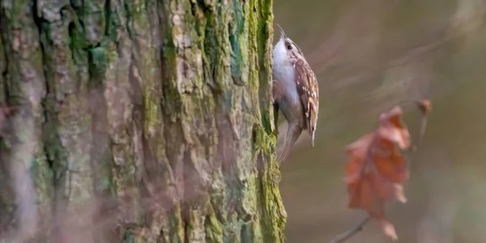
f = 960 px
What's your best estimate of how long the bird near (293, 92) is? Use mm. I'd say 120 mm.
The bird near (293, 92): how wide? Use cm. Close to 3.9 cm.
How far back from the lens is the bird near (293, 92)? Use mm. Roughly 812 mm from the viewpoint.
